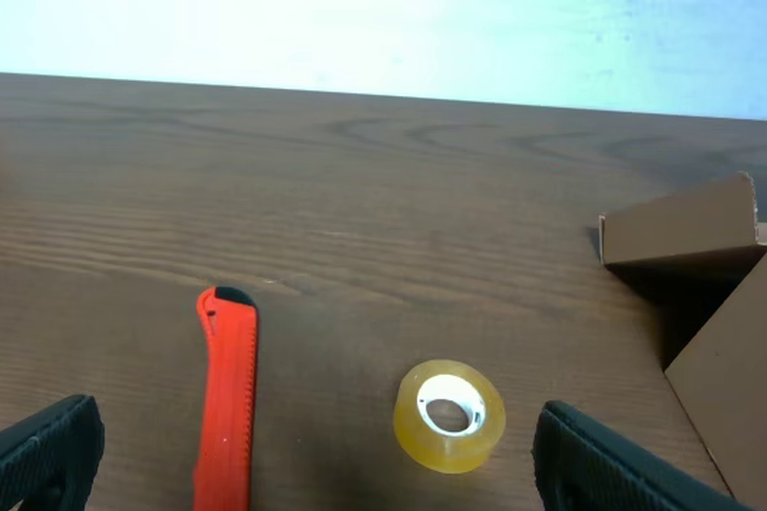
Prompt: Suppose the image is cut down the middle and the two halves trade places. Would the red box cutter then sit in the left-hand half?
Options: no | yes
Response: no

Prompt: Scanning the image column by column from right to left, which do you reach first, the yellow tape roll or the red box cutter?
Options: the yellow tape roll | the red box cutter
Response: the yellow tape roll

